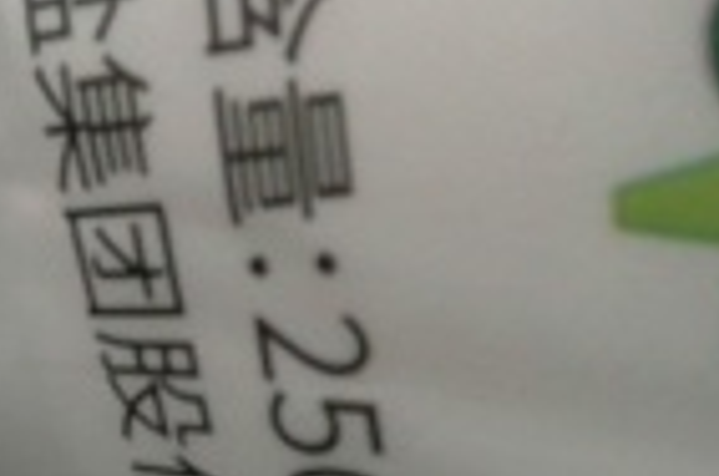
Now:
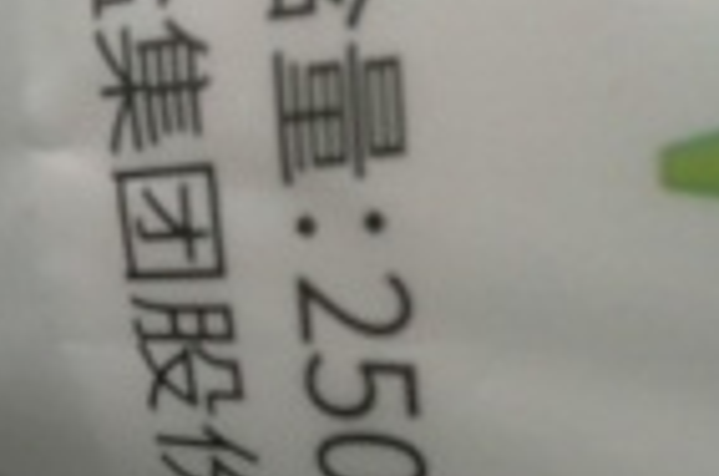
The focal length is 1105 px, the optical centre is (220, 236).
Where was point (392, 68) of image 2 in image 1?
moved
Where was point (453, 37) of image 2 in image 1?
moved
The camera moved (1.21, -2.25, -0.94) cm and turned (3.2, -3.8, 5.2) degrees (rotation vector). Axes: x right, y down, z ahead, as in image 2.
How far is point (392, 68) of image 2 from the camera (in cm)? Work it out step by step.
In image 1: it moved, so can't triangulate
Depth by eye ≈ 5.8 cm
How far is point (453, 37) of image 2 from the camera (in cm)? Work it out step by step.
In image 1: it moved, so can't triangulate
Depth by eye ≈ 5.6 cm
